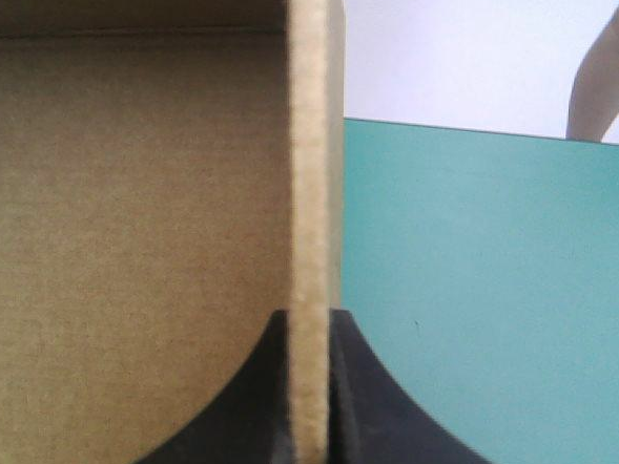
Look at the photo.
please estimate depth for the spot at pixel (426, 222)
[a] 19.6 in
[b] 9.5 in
[a]
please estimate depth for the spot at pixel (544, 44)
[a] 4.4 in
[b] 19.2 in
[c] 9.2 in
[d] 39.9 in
[d]
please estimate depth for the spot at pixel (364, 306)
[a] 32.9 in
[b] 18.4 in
[b]
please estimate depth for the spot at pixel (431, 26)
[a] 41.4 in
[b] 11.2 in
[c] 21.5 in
[a]
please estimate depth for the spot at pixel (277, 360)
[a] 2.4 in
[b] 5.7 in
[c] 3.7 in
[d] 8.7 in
[c]
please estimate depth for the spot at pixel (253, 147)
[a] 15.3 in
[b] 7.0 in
[b]
